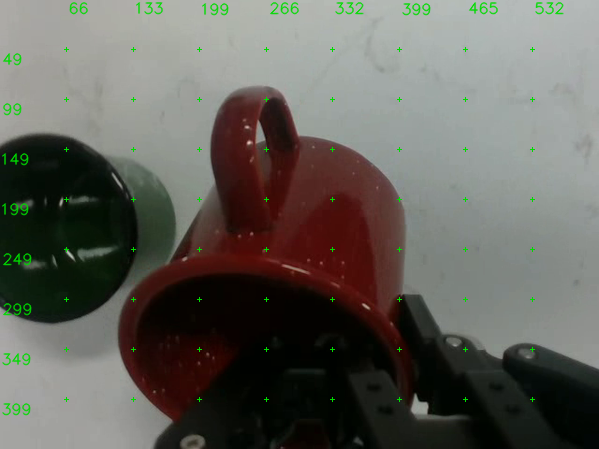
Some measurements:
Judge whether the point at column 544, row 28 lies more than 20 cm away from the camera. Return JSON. {"estimate": true}
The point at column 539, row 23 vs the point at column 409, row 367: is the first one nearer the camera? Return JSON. {"estimate": false}
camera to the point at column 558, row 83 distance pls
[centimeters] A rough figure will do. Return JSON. {"estimate_cm": 32}
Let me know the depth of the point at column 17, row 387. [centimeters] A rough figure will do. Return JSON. {"estimate_cm": 36}
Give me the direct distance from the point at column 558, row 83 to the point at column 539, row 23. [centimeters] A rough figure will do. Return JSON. {"estimate_cm": 3}
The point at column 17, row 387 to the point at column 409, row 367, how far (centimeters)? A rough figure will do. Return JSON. {"estimate_cm": 31}
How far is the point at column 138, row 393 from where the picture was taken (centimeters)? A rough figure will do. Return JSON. {"estimate_cm": 36}
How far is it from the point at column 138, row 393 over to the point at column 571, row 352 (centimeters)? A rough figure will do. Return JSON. {"estimate_cm": 26}
